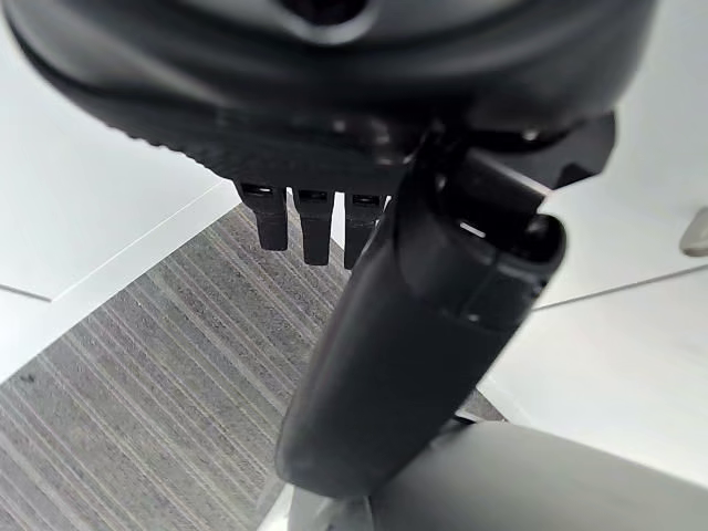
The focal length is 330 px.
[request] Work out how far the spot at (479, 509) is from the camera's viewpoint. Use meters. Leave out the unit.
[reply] 0.071
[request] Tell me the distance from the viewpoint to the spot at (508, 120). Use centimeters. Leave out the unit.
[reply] 4.9
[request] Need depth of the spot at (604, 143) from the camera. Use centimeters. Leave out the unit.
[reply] 5.5
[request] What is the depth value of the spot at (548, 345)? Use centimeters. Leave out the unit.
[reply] 33.4
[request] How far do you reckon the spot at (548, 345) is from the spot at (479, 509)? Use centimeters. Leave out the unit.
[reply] 30.5
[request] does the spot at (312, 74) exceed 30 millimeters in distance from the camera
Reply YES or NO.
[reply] YES.
